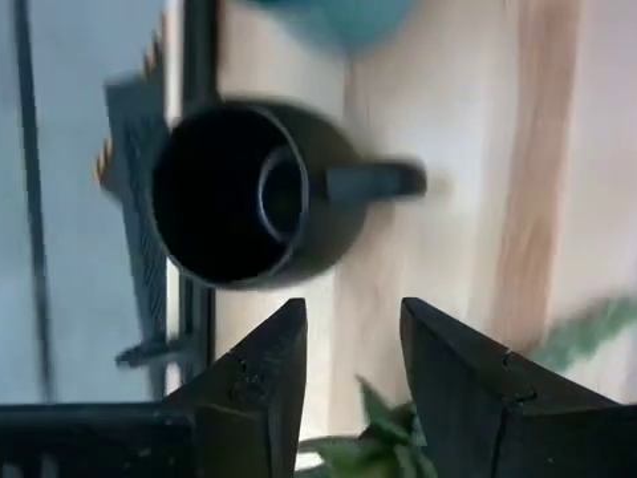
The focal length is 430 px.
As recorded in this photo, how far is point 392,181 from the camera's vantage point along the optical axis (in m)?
0.207

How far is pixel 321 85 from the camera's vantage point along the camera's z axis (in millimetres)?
270

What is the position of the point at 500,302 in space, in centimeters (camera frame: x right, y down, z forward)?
(10.4, 3.6, 24.5)

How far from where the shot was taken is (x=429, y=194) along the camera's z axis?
254 mm

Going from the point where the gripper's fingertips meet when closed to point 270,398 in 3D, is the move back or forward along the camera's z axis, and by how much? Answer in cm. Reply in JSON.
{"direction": "back", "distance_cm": 4.8}

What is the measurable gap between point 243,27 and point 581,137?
218 millimetres

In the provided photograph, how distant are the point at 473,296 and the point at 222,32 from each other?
240 millimetres

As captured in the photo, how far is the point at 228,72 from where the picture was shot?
297 mm

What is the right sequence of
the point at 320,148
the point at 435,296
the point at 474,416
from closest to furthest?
the point at 474,416 → the point at 320,148 → the point at 435,296

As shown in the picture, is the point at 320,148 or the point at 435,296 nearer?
the point at 320,148

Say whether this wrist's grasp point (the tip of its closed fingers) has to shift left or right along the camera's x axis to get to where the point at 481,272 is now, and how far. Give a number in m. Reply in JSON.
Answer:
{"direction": "right", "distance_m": 0.085}

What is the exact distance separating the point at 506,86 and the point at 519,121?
0.020 metres

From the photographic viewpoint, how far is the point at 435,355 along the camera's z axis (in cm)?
8.2

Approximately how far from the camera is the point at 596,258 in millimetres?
222

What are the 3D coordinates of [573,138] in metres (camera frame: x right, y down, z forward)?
(0.132, -0.052, 0.222)

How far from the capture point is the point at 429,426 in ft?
0.288

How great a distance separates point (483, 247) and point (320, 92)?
13.7 centimetres

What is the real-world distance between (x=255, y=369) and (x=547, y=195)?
0.693ft

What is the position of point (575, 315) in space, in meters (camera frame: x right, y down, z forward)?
(0.137, 0.041, 0.228)

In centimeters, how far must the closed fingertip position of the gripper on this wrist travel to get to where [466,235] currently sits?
16.1

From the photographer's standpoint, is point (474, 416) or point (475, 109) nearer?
point (474, 416)

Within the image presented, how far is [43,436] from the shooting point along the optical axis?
3.5 cm

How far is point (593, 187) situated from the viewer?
8.67 inches

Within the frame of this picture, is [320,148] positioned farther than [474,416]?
Yes

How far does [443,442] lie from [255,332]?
41mm

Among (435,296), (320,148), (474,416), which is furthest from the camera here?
(435,296)

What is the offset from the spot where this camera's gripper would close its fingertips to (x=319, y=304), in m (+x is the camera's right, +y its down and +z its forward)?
(-0.009, 0.023, 0.173)
